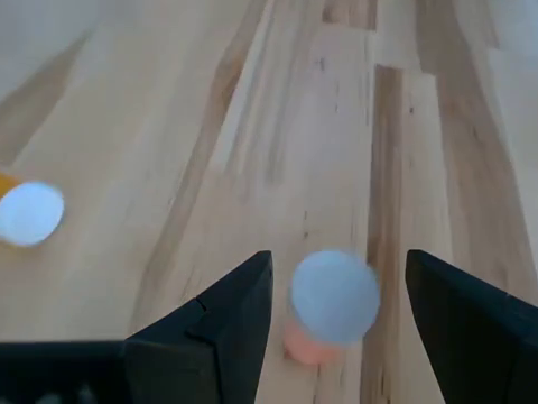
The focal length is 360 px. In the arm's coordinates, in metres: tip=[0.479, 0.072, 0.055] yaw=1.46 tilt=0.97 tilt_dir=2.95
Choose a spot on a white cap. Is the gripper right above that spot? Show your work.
White cap: pixel (26, 218)
Spot straight below the gripper: (320, 322)
Gap right in the image ≈ -0.125 m
Gap up in the image ≈ 0.032 m
Image right, in the arm's axes = (cos(yaw), sin(yaw)) = (cos(1.46), sin(1.46)) = (0.111, 0.994)
Image up, in the arm's axes = (-sin(yaw), cos(yaw)) = (-0.994, 0.111)
Move = gap right × image right + gap up × image up = -0.125 × (0.111, 0.994) + 0.032 × (-0.994, 0.111) = (-0.046, -0.121) m
New position = tip + move = (0.479, 0.072) + (-0.046, -0.121) = (0.433, -0.049) m
Length of the move = √((-0.046)² + (-0.121)²) = 0.129 m
Lined up (within 0.02 m)? 0.129 ≥ 0.02, so no
